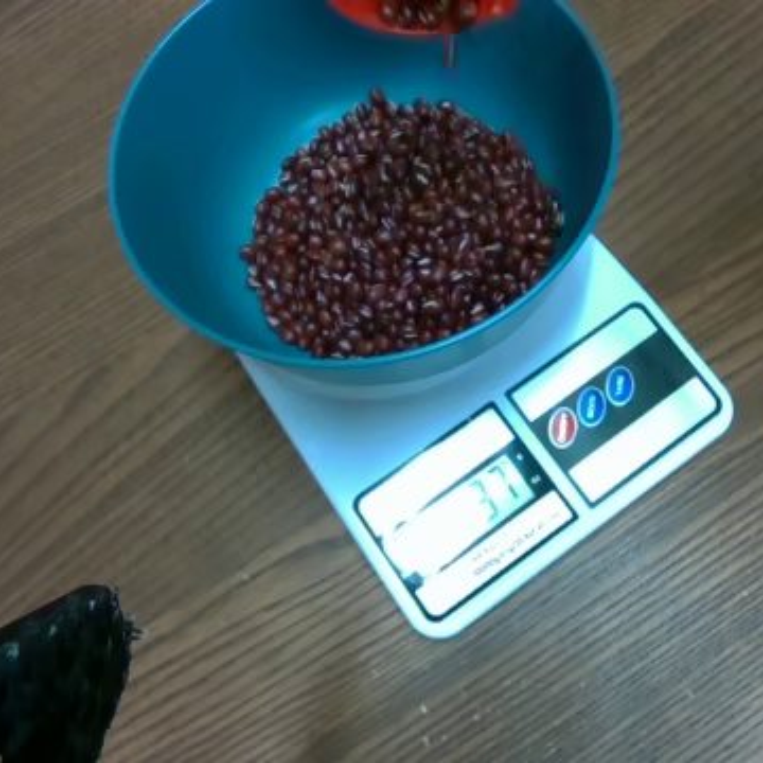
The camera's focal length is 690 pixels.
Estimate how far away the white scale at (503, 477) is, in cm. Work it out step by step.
Real span ≈ 15.1 cm
Opposite edges: (333, 505), (652, 299)
Span in the image = sqrt((652 - 333)^2 + (505 - 299)^2) = 380 px
Depth = focal length * real span / span in the image = 690 * 15.1 / 380 = 27.4 cm
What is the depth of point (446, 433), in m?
0.270
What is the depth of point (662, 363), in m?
0.275
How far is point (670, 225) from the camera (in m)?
0.317
